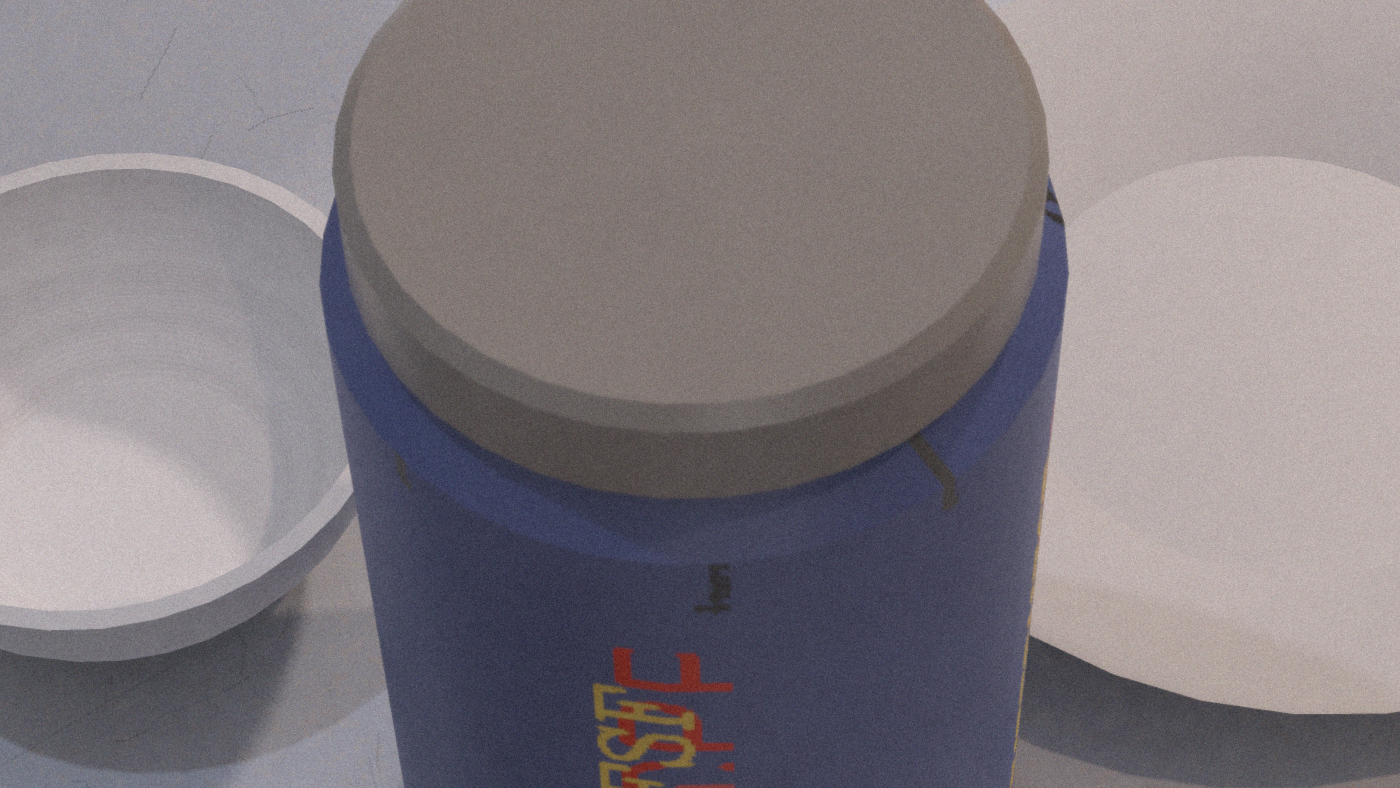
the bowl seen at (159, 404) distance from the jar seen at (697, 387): 194 mm.
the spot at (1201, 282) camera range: 520 mm.
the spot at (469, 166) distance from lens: 350 mm.
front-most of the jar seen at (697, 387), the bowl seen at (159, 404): The jar.
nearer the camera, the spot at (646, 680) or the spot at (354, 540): The spot at (646, 680).
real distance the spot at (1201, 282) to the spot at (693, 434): 204 mm.
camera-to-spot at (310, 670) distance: 487 mm.
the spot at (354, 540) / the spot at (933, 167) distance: 174 mm.
